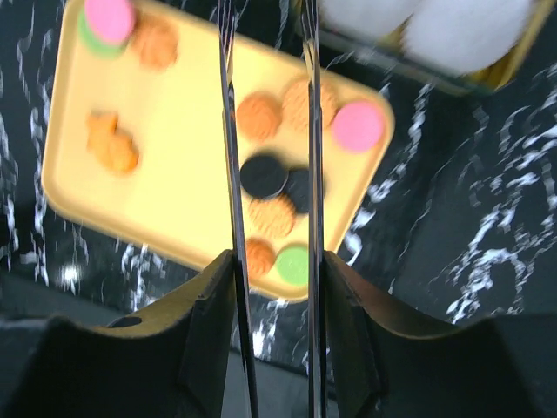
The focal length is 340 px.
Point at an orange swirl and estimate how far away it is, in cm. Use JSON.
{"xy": [258, 113], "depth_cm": 30.1}
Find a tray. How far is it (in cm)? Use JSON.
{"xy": [169, 206], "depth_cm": 35.2}
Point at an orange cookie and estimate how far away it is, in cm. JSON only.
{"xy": [273, 217], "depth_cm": 32.3}
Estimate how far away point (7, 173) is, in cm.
36.3
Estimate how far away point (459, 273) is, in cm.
34.5
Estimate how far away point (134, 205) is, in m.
0.356
